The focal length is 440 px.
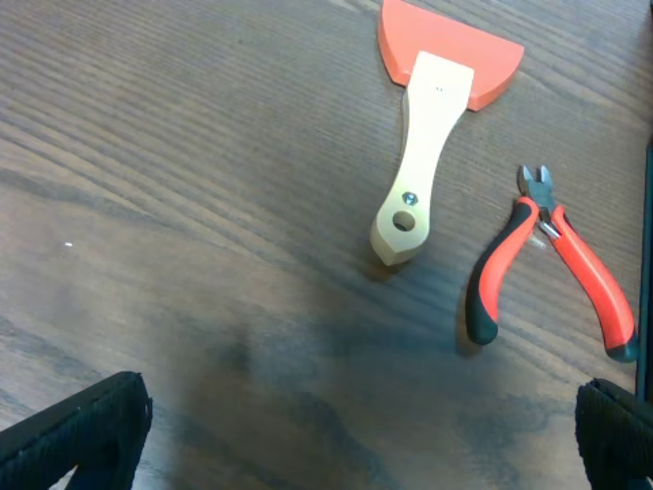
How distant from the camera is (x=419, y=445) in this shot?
0.562ft

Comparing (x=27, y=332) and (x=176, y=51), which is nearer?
(x=27, y=332)

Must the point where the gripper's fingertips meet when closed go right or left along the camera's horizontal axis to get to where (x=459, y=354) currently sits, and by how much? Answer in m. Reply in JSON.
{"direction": "right", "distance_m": 0.050}

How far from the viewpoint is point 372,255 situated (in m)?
0.205

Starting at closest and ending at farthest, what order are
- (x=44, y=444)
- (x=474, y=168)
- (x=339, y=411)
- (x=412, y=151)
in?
(x=44, y=444) < (x=339, y=411) < (x=412, y=151) < (x=474, y=168)

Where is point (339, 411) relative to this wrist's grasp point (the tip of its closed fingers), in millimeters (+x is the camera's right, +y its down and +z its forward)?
(-2, 32, 80)

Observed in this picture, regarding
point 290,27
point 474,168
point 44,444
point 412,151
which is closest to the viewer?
point 44,444

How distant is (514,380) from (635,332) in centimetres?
6.8

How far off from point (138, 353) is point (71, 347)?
2.4 cm

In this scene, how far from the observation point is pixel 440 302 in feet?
0.651

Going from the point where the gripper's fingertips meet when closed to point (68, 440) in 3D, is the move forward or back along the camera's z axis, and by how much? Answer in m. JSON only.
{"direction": "back", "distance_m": 0.020}

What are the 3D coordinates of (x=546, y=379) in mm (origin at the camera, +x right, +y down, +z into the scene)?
(98, 60, 187)

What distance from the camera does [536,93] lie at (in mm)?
266

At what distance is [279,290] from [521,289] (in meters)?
0.115

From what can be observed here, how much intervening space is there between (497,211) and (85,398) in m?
0.199

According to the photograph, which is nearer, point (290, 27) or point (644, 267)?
point (644, 267)

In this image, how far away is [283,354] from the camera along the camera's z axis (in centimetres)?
18.2

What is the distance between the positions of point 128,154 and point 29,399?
11.0 centimetres

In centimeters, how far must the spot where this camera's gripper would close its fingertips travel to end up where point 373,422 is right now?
8.8

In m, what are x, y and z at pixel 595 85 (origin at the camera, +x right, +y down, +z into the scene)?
(0.178, -0.106, 0.277)

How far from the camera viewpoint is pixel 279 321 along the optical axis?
0.616ft

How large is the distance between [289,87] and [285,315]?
128mm

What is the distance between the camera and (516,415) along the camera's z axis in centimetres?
17.9

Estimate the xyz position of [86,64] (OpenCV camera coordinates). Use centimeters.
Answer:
(-12.2, -9.2, 23.5)

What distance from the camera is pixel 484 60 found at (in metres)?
0.257

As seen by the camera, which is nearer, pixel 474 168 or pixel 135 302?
pixel 135 302

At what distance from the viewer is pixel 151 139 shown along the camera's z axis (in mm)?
220
